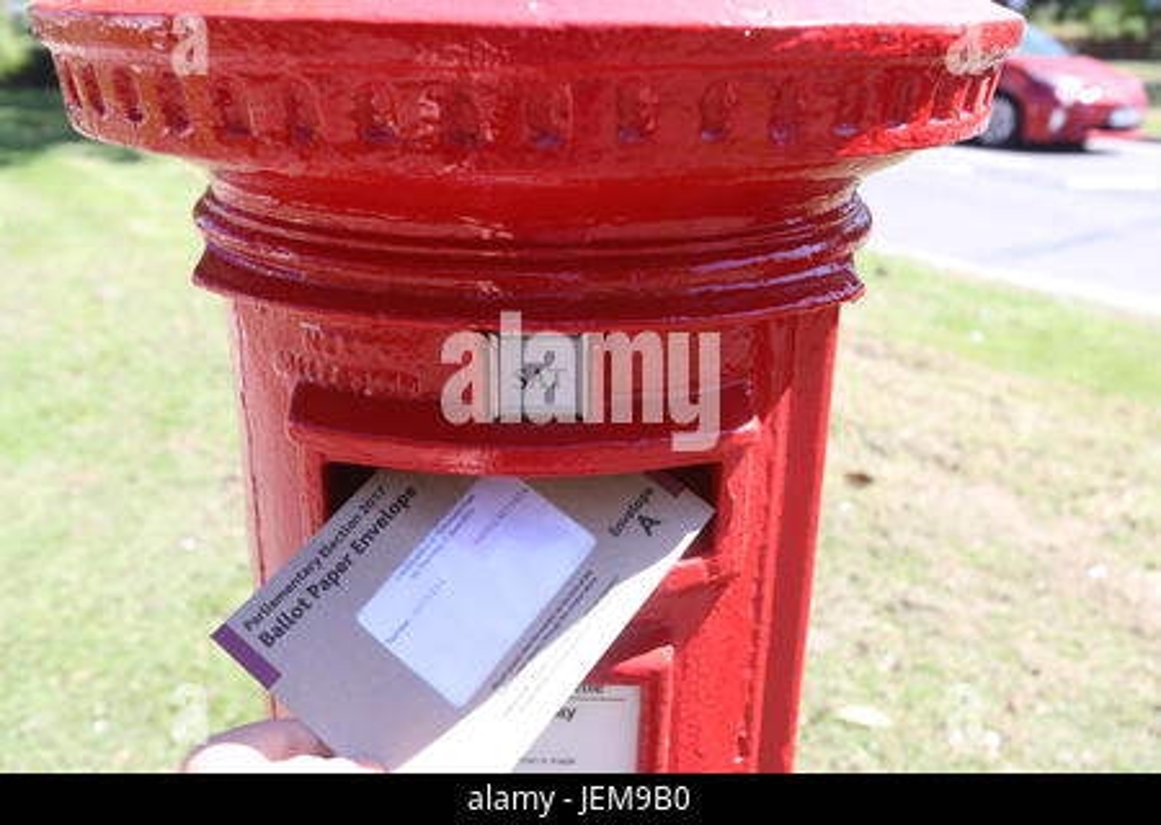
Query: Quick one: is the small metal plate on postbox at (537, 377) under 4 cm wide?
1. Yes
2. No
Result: 2
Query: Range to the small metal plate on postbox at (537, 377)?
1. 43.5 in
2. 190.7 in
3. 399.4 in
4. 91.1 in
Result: 1
